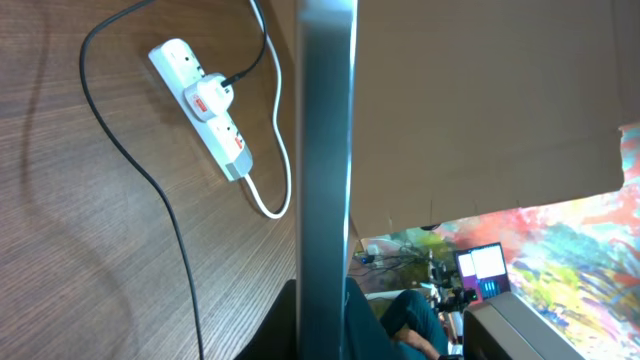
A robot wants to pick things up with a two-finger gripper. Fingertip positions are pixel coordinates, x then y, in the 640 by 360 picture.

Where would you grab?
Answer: [[223, 64], [237, 120]]

